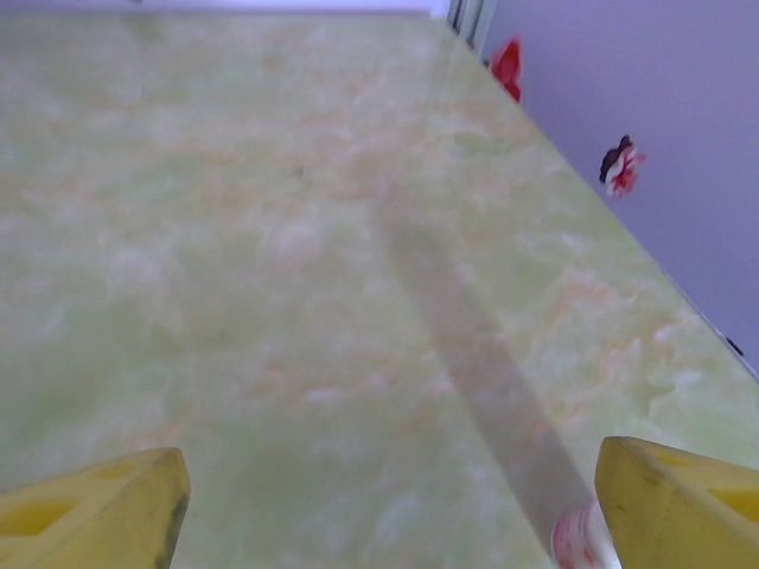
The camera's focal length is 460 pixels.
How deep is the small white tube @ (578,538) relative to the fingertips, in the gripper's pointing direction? Something like 1.4 in.
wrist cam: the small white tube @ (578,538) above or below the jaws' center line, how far About 2.7 in down.
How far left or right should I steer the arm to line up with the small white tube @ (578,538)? 2.5 in right, roughly.
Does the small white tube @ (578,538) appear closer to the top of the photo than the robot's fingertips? No.
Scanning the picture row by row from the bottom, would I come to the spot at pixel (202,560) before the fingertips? Yes.
